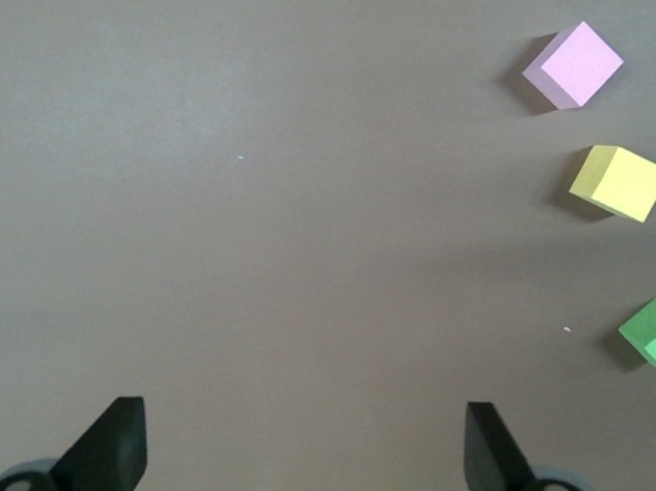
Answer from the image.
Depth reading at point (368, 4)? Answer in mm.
about 581mm
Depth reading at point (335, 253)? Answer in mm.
about 642mm
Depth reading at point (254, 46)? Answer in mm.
about 594mm
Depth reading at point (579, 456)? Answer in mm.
about 688mm
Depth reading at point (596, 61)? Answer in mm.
about 528mm
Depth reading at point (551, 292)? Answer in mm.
about 644mm
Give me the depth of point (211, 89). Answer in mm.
about 606mm
